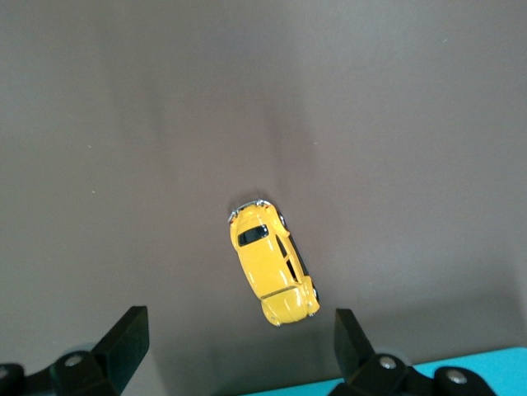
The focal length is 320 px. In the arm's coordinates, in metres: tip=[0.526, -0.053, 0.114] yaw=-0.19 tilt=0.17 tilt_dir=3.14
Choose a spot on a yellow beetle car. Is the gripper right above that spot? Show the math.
Yellow beetle car: at (275, 270)
Going straight down, the gripper lands at: (269, 258)
Gap right in the picture ≈ 0.005 m
Gap up in the picture ≈ -0.010 m
Picture right, in the arm's axes = (cos(yaw), sin(yaw)) = (cos(-0.19), sin(-0.19)) = (0.982, -0.189)
Picture up, in the arm's axes = (-sin(yaw), cos(yaw)) = (0.189, 0.982)
Move = gap right × picture right + gap up × picture up = 0.005 × (0.982, -0.189) + (-0.010) × (0.189, 0.982) = (0.003, -0.011) m
Goal = tip + move = (0.526, -0.053) + (0.003, -0.011) = (0.529, -0.064) m
Length of the move = √(0.003² + (-0.011)²) = 0.011 m
Lined up (within 0.02 m)? 0.011 < 0.02, so yes
